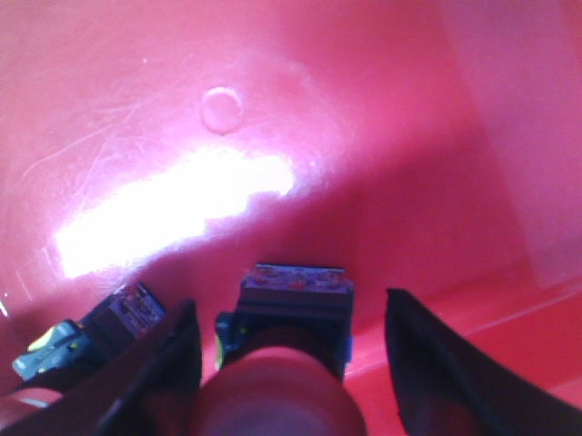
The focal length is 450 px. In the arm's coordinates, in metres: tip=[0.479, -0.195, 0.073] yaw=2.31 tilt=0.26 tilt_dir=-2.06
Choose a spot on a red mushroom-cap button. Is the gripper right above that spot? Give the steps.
Red mushroom-cap button: at (277, 385)
Where the gripper would land: (299, 330)
Error right in the picture ~ -0.001 m
Error up in the picture ~ 0.001 m
Picture right, in the arm's axes = (cos(yaw), sin(yaw)) = (cos(2.31), sin(2.31)) = (-0.674, 0.739)
Picture up, in the arm's axes = (-sin(yaw), cos(yaw)) = (-0.739, -0.674)
Move = error right * picture right + error up * picture up = -0.001 * (-0.674, 0.739) + 0.001 * (-0.739, -0.674) = (0.000, -0.001) m
Goal = tip + move = (0.479, -0.195) + (0.000, -0.001) = (0.479, -0.196) m
Distance to move = sqrt(0.000**2 + (-0.001)**2) = 0.001 m
Lined up (within 0.02 m)? 0.001 < 0.02, so yes
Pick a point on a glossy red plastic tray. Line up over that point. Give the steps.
Glossy red plastic tray: at (363, 119)
Where the gripper would land: (299, 330)
Error right in the picture ~ 0.020 m
Error up in the picture ~ 0.056 m
Picture right, in the arm's axes = (cos(yaw), sin(yaw)) = (cos(2.31), sin(2.31)) = (-0.674, 0.739)
Picture up, in the arm's axes = (-sin(yaw), cos(yaw)) = (-0.739, -0.674)
Move = error right * picture right + error up * picture up = 0.020 * (-0.674, 0.739) + 0.056 * (-0.739, -0.674) = (-0.055, -0.023) m
Goal = tip + move = (0.479, -0.195) + (-0.055, -0.023) = (0.424, -0.218) m
Distance to move = sqrt((-0.055)**2 + (-0.023)**2) = 0.060 m
Lined up to begin with (within 0.02 m)? 0.060 >= 0.02, so no
